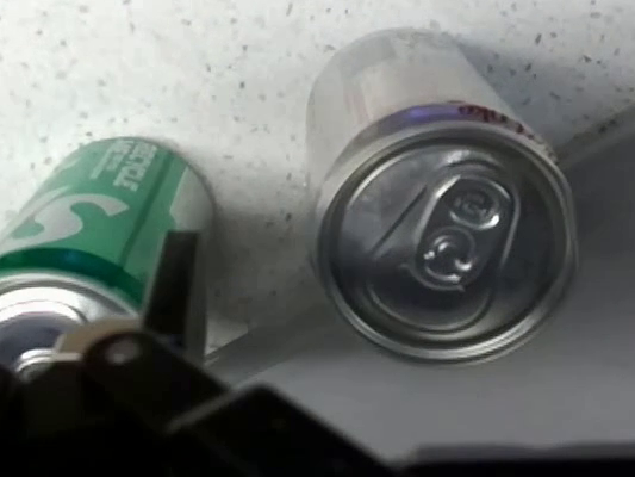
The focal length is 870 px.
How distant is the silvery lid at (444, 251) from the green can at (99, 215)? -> 8.4 centimeters
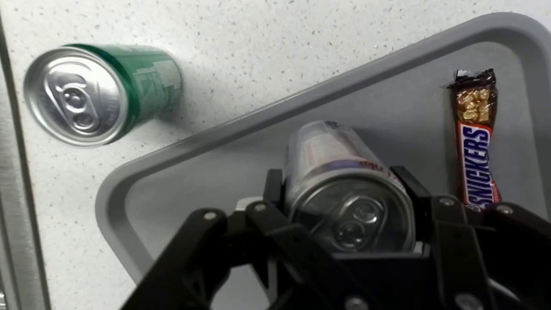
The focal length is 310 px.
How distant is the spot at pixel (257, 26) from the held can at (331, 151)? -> 14.5 centimeters
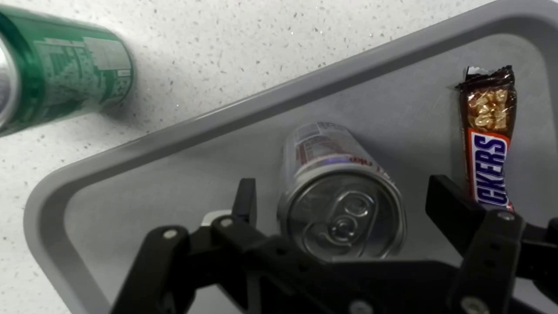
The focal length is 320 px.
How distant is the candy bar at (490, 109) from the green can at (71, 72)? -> 24.2 centimeters
